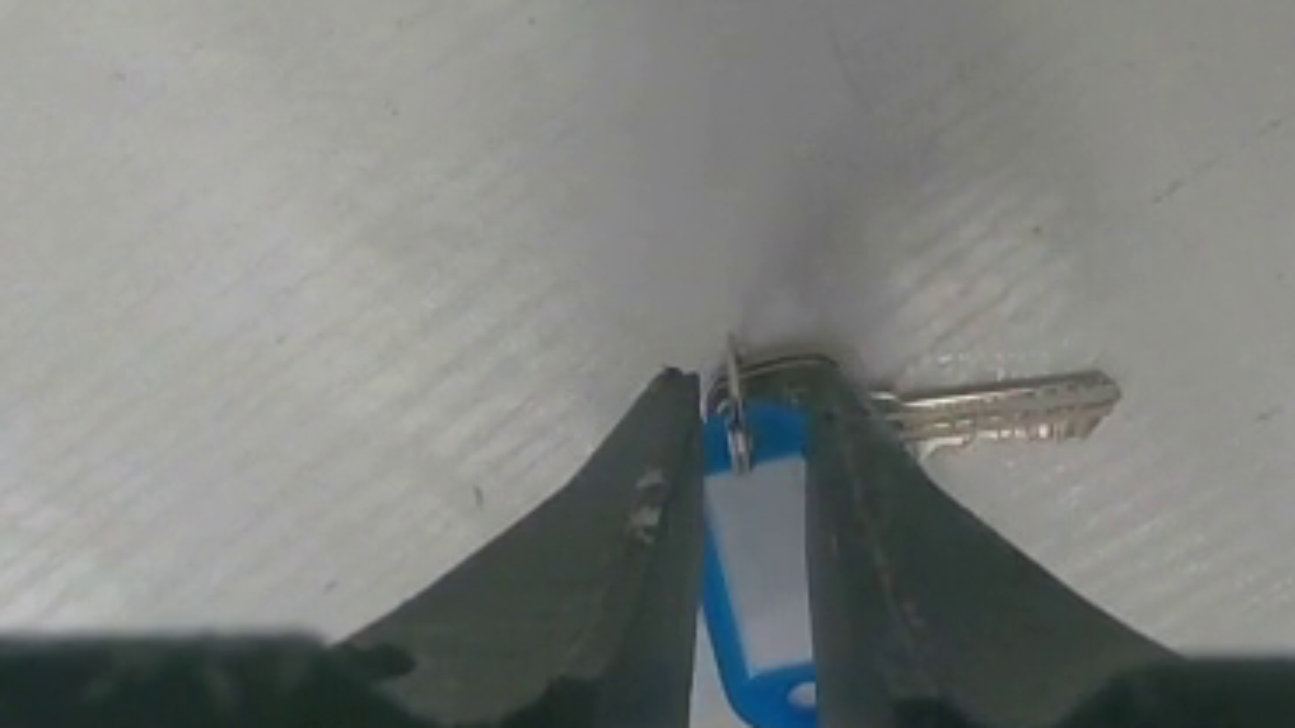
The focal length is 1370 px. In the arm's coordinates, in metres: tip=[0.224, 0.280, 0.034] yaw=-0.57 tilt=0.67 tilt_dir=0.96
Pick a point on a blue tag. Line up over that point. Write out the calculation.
Blue tag: pixel (754, 509)
Going straight down, the gripper lands at: (748, 347)
Gap right in the image ≈ 0.000 m
Gap up in the image ≈ -0.022 m
Image right, in the arm's axes = (cos(yaw), sin(yaw)) = (cos(-0.57), sin(-0.57)) = (0.842, -0.540)
Image up, in the arm's axes = (-sin(yaw), cos(yaw)) = (0.540, 0.842)
Move = gap right · image right + gap up · image up = 0.000 · (0.842, -0.540) + (-0.022) · (0.540, 0.842) = (-0.012, -0.019) m
Goal = tip + move = (0.224, 0.280) + (-0.012, -0.019) = (0.212, 0.261) m
Distance to move = √((-0.012)² + (-0.019)²) = 0.022 m
Lined up to begin with (within 0.02 m)? 0.022 ≥ 0.02, so no
